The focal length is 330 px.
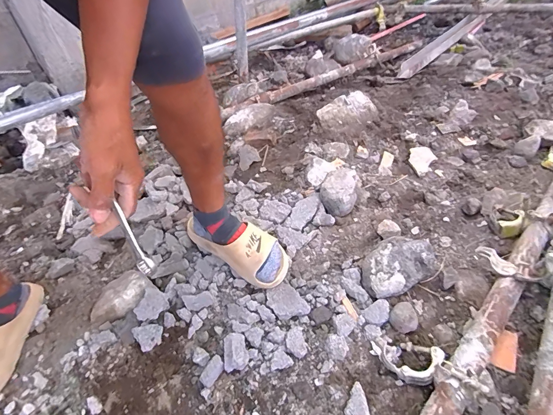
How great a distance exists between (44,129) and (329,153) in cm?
129.9

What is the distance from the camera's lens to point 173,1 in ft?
1.325

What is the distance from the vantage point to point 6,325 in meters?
0.685

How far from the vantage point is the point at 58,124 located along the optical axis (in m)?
1.548

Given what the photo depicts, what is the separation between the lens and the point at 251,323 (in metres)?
0.663

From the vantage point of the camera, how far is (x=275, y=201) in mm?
888

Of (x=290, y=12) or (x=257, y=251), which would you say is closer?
(x=257, y=251)

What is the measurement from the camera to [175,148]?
55.9 centimetres

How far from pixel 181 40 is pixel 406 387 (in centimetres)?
65.7

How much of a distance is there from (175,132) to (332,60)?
58.13 inches

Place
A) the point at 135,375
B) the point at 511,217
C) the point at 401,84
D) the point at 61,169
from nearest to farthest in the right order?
the point at 135,375 → the point at 511,217 → the point at 61,169 → the point at 401,84

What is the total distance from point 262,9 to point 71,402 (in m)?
2.457

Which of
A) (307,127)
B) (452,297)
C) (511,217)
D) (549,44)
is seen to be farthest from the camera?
(549,44)

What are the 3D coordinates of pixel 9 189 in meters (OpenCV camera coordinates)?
(-0.996, -0.066, 1.244)

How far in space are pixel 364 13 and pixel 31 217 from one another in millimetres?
2088

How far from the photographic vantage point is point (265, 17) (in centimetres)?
234.5

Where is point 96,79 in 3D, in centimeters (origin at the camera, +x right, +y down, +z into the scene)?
(-18.4, -13.1, 34.2)

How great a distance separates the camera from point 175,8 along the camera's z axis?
40.5cm

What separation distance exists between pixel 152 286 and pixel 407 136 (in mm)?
898

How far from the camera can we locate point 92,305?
72.1 centimetres

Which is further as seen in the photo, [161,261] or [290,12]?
[290,12]

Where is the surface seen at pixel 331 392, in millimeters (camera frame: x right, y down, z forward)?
(98, 327, 589)

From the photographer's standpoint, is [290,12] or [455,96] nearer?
[455,96]
